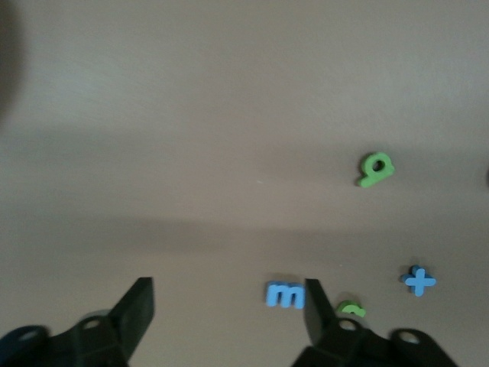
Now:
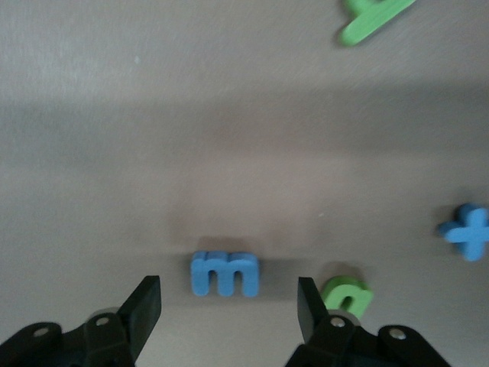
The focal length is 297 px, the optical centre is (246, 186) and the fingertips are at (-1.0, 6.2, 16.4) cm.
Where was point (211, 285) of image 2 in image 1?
[278, 300]
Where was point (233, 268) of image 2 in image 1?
[292, 291]
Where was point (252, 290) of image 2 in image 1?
[300, 305]
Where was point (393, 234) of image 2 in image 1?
[378, 278]
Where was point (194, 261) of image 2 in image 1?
[271, 286]
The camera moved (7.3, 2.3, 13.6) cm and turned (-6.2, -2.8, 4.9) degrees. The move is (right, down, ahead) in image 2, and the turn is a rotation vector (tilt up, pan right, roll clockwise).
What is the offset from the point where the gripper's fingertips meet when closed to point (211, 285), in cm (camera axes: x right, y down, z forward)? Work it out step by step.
Same point in image 1: (278, 300)
Lens distortion: small
With the camera's turn undone = (278, 300) rotated by (6.2, 2.8, -4.9) degrees = (299, 262)
Shift in x = 299 - 211 = 88 px
Pixels from centre = 299 - 246 = 53 px
Depth = (focal length * move right - pixels from centre * move ahead) / shift = (297 * 7.3 - 53 * 13.6) / 88 = (2168.1 - 720.8) / 88 = 1447.3 / 88 = 16.4 cm
Right of the camera = (x - centre x) * depth / focal length = (211 - 246) * 16.4 / 297 = -1.9 cm
Down from the camera = (y - centre y) * depth / focal length = (285 - 186) * 16.4 / 297 = 5.5 cm
Offset = (right, down, depth) - fingertips = (-1.9, 5.5, 16.4) - (-1.0, 6.2, 16.4) = (-0.9, -0.7, 0.0) cm
If I closed now, would that point be between the fingertips? yes
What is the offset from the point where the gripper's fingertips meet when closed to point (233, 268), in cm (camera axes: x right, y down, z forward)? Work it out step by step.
Same point in image 1: (292, 291)
Lens distortion: small
With the camera's turn undone = (292, 291) rotated by (6.2, 2.8, -4.9) degrees = (313, 252)
Shift in x = 313 - 233 = 80 px
Pixels from centre = 313 - 246 = 67 px
Depth = (focal length * move right - pixels from centre * move ahead) / shift = (297 * 7.3 - 67 * 13.6) / 80 = (2168.1 - 911.2) / 80 = 1256.9 / 80 = 15.7 cm
Right of the camera = (x - centre x) * depth / focal length = (233 - 246) * 15.7 / 297 = -0.7 cm
Down from the camera = (y - centre y) * depth / focal length = (268 - 186) * 15.7 / 297 = 4.3 cm
Offset = (right, down, depth) - fingertips = (-0.7, 4.3, 15.7) - (-1.0, 6.2, 16.4) = (0.3, -1.9, -0.7) cm
If I closed now, would that point be between the fingertips? no
